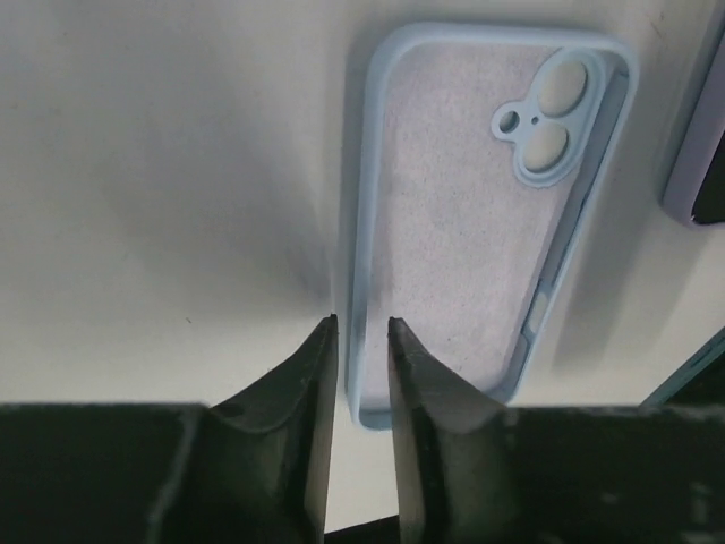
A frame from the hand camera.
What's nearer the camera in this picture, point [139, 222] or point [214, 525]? point [214, 525]
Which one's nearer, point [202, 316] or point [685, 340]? point [202, 316]
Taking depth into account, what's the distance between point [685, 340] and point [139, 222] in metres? around 0.256 m
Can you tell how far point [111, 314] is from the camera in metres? around 0.136 m
